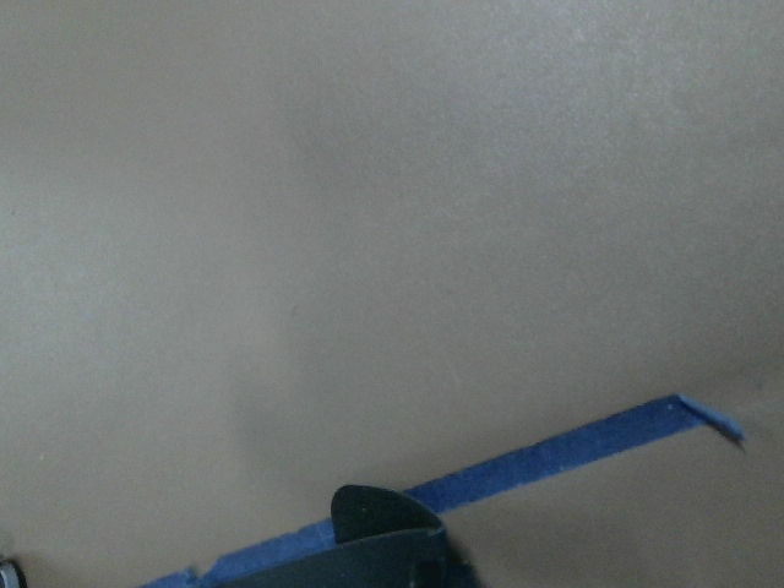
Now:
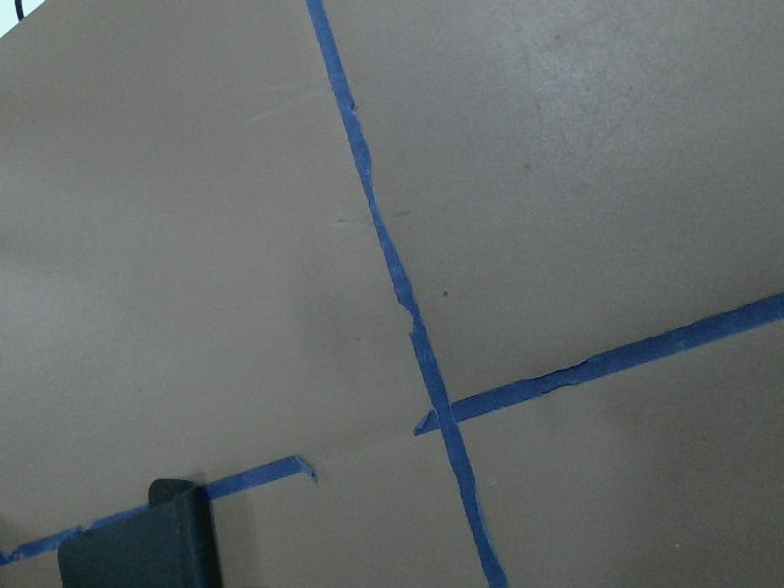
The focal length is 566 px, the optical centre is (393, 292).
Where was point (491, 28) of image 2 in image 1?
out of view
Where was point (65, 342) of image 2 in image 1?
[135, 266]
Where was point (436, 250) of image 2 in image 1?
out of view
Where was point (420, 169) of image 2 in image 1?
out of view
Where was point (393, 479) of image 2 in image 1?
out of view
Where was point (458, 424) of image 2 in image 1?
out of view
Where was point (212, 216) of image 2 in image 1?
out of view
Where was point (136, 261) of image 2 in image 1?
[258, 109]
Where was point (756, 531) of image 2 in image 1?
out of view
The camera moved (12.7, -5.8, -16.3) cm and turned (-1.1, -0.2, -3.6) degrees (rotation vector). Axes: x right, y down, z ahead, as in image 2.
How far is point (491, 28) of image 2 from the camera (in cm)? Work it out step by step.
Match in image 1: out of view, so can't triangulate
Depth by eye ≈ 29.8 cm
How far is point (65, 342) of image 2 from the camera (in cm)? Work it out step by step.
Match in image 1: (135, 266)
Lens distortion: small
With the camera's turn undone = (135, 266) rotated by (1.1, 0.2, 3.6) degrees = (140, 239)
Parallax in y = 239 - 342 = -103 px
Pixels from centre = 239 - 292 = -53 px
Depth = (focal length · move down - pixels from centre · move ahead) / parallax = (566 · (-5.8) - (-53) · (-16.3)) / (-103) = (-3282.8 - 863.9) / (-103) = -4146.7 / (-103) = 40.3 cm
